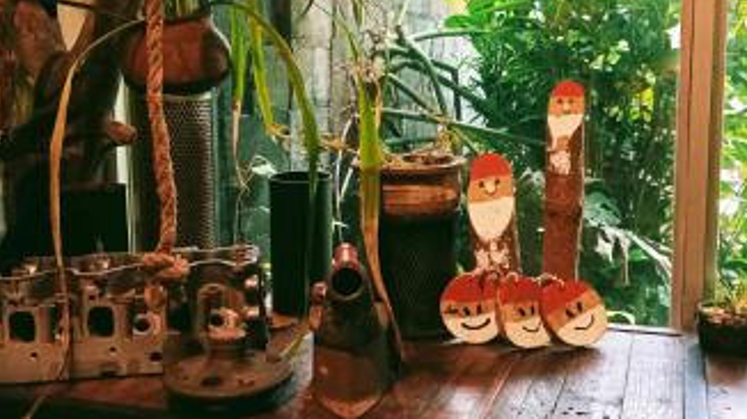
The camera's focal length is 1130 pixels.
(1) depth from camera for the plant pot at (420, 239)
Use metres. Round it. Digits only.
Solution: 1.6
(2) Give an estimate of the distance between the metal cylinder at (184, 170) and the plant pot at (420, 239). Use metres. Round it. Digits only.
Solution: 0.4
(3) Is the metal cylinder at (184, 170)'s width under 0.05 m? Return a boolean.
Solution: False
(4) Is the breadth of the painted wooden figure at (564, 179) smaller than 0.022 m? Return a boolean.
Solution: False
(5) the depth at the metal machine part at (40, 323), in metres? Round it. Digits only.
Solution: 1.5
